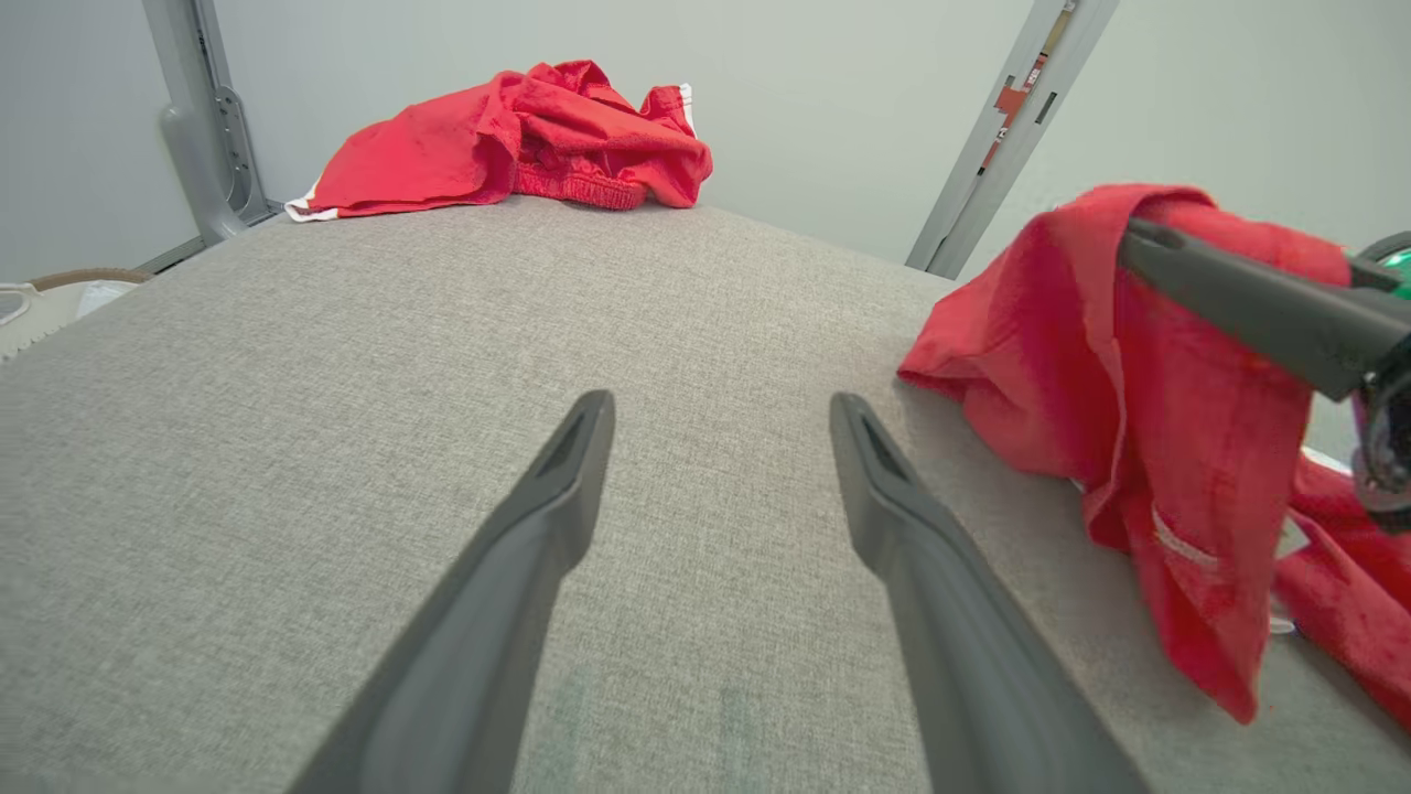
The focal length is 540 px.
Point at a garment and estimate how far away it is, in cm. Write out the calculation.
Pixel: (536, 133)
Edge pixels: (495, 76), (499, 199)
Span in pixels = sqrt((499 - 495)**2 + (199 - 76)**2) = 123 px
Physical span ~ 8.4 cm
Depth = focal length * physical span / span in pixels = 540 * 8.4 / 123 = 36.9 cm
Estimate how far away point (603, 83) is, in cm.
40.0
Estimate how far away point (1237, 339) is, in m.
0.14
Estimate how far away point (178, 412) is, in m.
0.19
